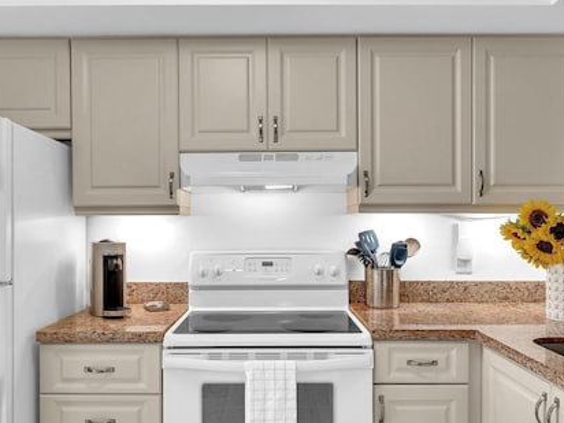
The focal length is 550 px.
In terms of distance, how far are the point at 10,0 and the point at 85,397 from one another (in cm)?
155

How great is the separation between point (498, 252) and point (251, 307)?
4.17 feet

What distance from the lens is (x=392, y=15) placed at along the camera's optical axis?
2.26 metres

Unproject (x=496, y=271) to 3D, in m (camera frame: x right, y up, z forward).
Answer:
(1.07, -0.30, 2.76)

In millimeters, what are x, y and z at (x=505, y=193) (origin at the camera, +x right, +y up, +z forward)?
(982, 76, 2439)

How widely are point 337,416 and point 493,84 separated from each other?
5.12 feet

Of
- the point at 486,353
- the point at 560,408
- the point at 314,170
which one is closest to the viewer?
the point at 560,408

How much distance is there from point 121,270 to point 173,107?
0.74 metres

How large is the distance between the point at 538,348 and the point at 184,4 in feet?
5.77

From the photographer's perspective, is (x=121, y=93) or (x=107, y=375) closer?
(x=107, y=375)

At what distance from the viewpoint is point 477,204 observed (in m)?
2.45

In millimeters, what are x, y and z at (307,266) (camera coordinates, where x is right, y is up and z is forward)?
(118, -258, 2572)

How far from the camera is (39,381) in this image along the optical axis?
207 cm

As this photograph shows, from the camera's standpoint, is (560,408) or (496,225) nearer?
(560,408)

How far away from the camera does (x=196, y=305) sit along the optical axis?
254 cm

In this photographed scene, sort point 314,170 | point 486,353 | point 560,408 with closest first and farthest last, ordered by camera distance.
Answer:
point 560,408, point 486,353, point 314,170

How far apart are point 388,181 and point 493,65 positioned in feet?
2.24

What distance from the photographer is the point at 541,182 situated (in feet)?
8.00

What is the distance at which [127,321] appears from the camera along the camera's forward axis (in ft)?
7.46

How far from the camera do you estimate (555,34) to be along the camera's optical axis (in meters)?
2.47

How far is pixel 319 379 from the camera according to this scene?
6.53 feet

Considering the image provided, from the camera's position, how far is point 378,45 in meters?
2.45

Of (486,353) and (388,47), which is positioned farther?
(388,47)
